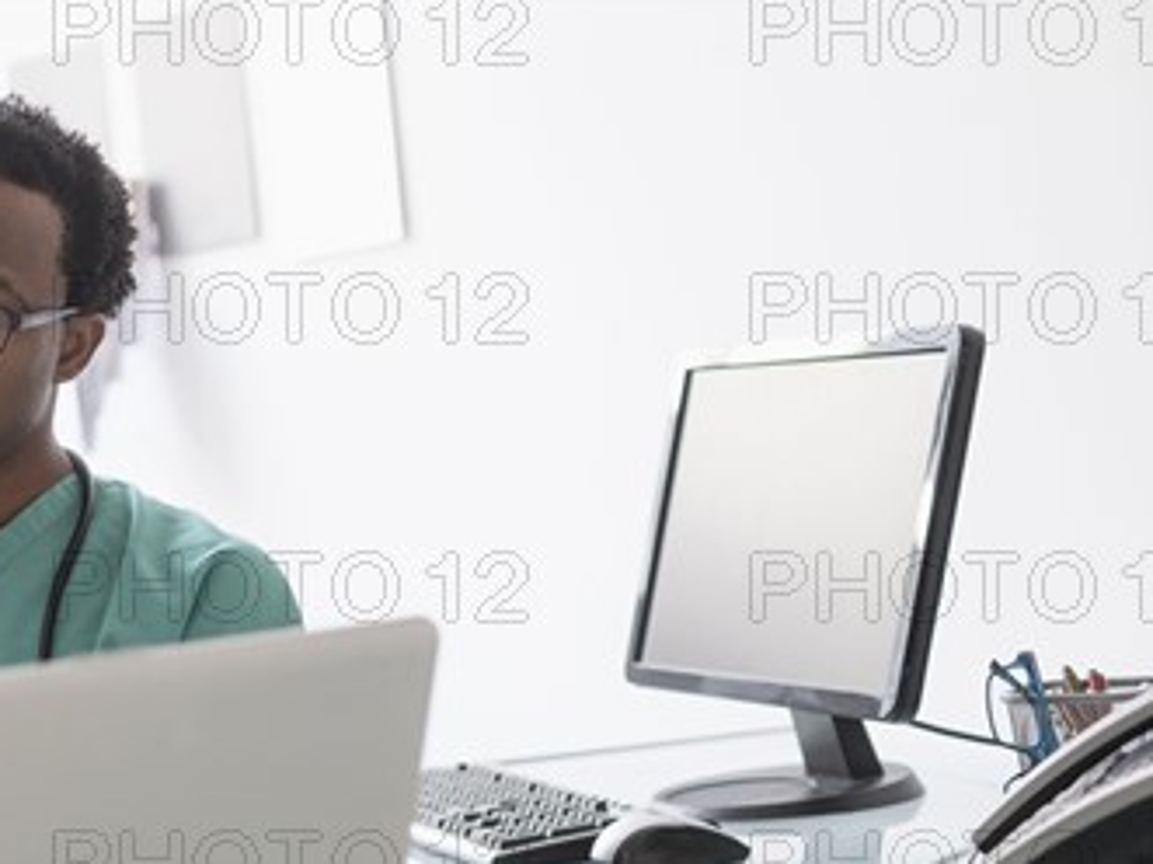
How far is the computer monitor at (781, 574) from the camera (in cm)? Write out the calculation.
Edges: (827, 354), (759, 821)
True size ≈ 35.0 cm
Size in pixels = √((827 - 759)² + (821 - 354)²) = 472 px
Focal length ≈ 2690 px
Distance = focal length · true size / size in pixels = 2690 · 35.0 / 472 = 199.5 cm
